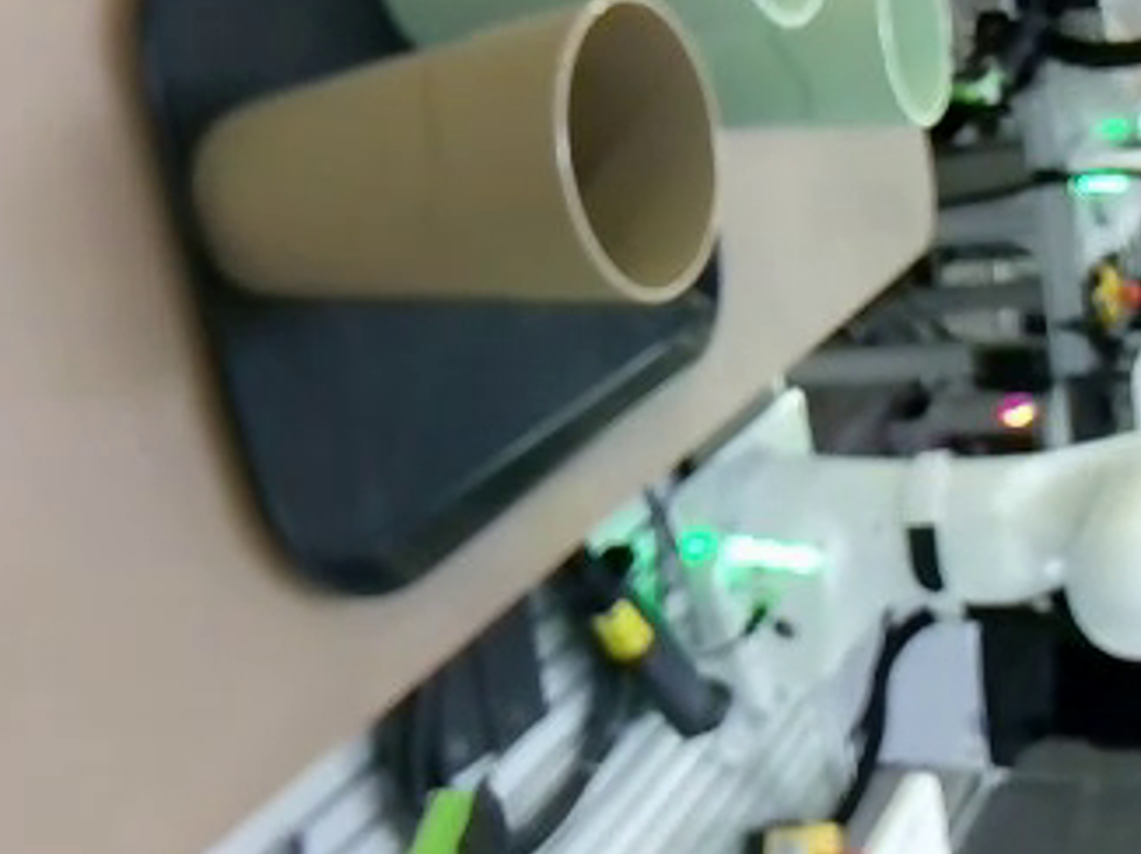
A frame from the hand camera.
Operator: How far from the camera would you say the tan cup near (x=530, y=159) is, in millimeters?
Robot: That's 313 millimeters.
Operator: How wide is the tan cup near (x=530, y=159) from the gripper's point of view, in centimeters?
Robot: The tan cup near (x=530, y=159): about 7.2 centimeters.
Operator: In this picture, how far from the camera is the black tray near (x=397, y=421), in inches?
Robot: The black tray near (x=397, y=421) sits about 18.9 inches away.
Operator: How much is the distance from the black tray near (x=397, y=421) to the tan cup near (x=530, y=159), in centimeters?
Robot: My estimate is 20.0 centimeters.
